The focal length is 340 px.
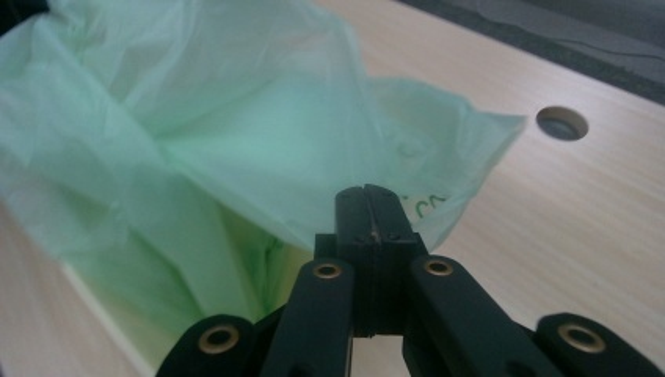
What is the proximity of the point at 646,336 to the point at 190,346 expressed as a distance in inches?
12.62

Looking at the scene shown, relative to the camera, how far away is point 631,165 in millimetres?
320

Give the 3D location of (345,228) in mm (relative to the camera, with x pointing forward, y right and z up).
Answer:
(90, 4, -10)

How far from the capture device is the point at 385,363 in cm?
24.9

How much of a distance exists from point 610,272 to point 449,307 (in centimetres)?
29.1

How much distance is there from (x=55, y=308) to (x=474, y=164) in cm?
35.7

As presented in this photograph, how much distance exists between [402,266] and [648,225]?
1.061ft

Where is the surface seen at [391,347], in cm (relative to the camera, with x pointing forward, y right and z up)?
(25.4, 4.4, -11.9)

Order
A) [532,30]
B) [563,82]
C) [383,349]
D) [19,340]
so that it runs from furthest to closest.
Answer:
[532,30] > [563,82] > [19,340] > [383,349]

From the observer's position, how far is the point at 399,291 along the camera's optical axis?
0.08m

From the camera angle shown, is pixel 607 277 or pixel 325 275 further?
pixel 607 277

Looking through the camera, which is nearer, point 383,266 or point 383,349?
point 383,266

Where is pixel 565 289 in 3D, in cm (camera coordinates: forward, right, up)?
(26.5, 18.3, -7.9)

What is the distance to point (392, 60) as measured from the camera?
43.3 cm

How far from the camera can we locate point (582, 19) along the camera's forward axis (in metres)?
1.50

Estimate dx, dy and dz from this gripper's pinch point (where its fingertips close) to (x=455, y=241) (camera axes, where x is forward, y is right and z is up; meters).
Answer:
(0.182, 0.098, -0.039)

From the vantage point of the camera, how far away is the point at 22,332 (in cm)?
28.7

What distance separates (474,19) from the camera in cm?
157.2

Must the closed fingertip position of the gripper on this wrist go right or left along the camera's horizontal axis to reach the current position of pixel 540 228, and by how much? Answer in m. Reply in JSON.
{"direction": "right", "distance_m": 0.172}

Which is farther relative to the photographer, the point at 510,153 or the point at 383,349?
the point at 510,153

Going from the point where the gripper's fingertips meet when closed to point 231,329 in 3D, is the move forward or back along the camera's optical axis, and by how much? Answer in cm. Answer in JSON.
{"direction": "back", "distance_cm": 5.1}

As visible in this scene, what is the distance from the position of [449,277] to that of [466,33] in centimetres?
46.7

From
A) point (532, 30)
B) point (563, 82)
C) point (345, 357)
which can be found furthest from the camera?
point (532, 30)

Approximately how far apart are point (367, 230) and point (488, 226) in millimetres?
248

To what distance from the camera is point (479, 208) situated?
31.0 cm

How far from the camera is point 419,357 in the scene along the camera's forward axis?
7.3cm

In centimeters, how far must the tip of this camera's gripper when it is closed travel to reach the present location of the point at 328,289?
4.7
